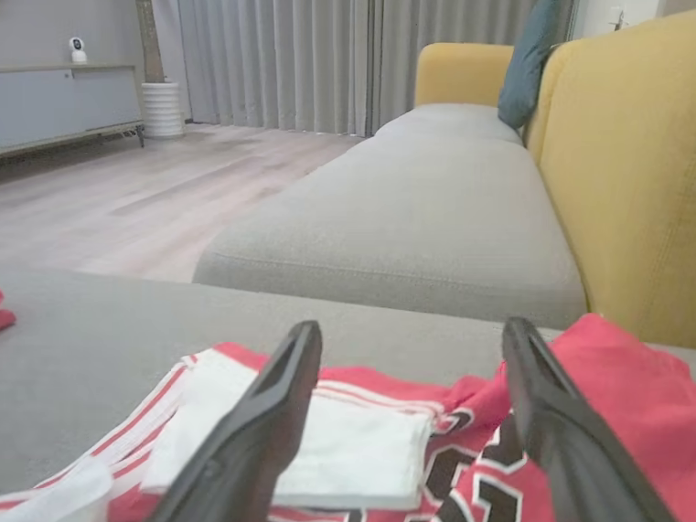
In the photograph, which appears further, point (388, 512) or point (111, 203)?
point (111, 203)

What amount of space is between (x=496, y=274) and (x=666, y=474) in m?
0.374

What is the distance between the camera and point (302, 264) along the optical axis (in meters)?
0.630

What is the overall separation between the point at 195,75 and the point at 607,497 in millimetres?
4439

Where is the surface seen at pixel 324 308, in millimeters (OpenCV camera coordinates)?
(-21, 45, 424)

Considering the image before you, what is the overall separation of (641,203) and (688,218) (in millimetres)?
59

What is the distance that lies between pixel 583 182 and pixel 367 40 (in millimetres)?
3138

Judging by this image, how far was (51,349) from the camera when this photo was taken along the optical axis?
0.362 meters

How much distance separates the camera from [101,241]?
1627mm

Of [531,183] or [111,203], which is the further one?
[111,203]

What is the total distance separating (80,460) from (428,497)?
19.1 cm

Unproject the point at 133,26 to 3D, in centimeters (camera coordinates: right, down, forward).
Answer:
(-147.7, -163.3, 345.3)

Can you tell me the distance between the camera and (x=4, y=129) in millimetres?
2257

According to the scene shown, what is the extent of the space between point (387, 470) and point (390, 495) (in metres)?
0.012

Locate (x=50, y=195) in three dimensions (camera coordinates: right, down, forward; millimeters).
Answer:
(-1293, -283, 2160)

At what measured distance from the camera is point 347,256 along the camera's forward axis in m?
0.624

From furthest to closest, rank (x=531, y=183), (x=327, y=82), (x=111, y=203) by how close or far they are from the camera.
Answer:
1. (x=327, y=82)
2. (x=111, y=203)
3. (x=531, y=183)

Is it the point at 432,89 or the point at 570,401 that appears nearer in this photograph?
the point at 570,401

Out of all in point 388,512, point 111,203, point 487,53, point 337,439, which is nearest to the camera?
point 388,512

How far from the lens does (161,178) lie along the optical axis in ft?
7.865

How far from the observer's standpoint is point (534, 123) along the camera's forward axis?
1619 millimetres

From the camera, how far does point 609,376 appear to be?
0.875 feet

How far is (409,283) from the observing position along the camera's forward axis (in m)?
0.589
